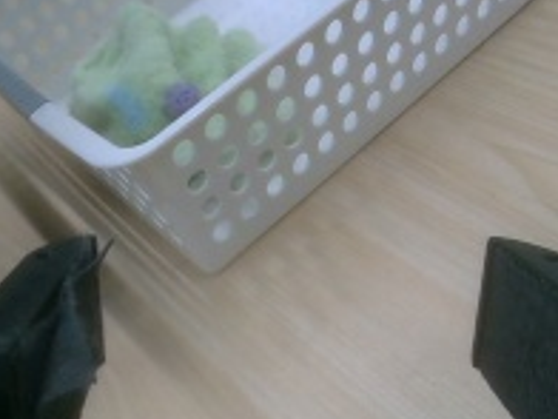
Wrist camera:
Prompt: How far into the scene is the spot at (482,106), counting from the camera?
Response: About 0.288m

Prompt: Estimate the camera's range to the spot at (454,263).
Response: About 0.240m

Prompt: distance camera the spot at (232,209)
Response: About 0.246m

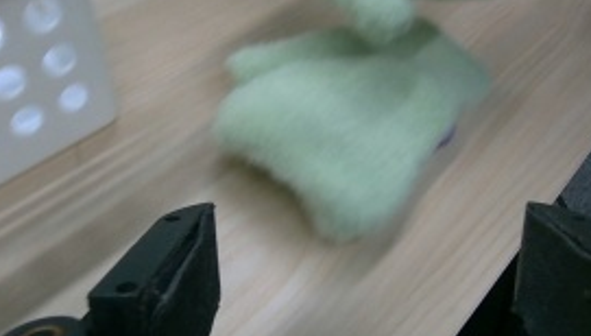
Prompt: How far into the scene is the spot at (3,134), counting from the camera?
Response: About 0.143m

Prompt: Estimate the camera's range to the spot at (175,306).
Response: About 0.075m

Prompt: distance camera the spot at (334,164)
Response: About 0.143m

